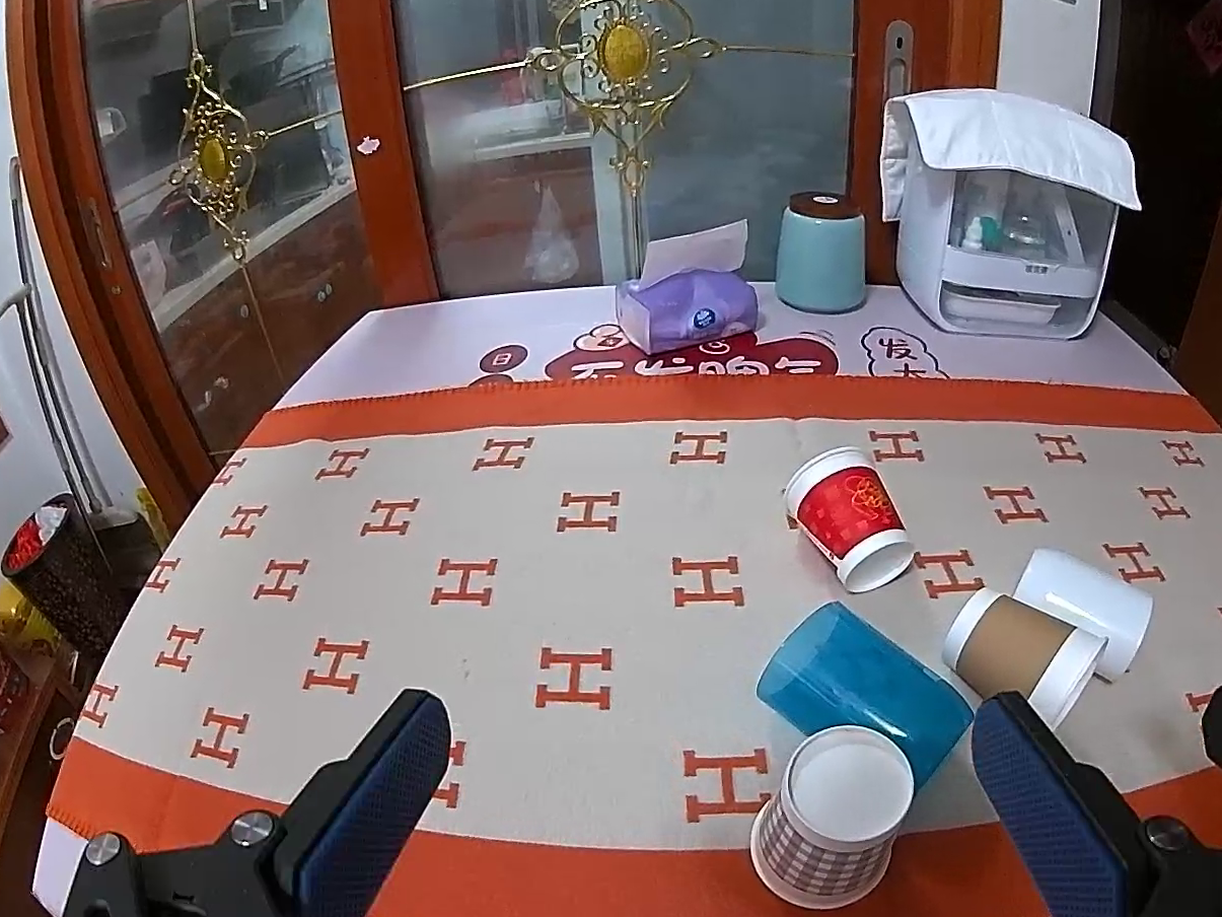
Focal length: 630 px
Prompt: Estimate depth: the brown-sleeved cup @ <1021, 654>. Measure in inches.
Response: 11.9 inches.

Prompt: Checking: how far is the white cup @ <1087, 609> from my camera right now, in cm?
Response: 32.6 centimetres.

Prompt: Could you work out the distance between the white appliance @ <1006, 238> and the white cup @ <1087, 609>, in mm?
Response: 488 millimetres.

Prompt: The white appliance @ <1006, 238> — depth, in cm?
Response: 60.8 centimetres.

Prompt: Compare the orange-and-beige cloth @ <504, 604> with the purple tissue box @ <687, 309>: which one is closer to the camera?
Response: The orange-and-beige cloth.

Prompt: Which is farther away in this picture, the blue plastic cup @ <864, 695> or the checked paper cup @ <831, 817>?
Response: The blue plastic cup.

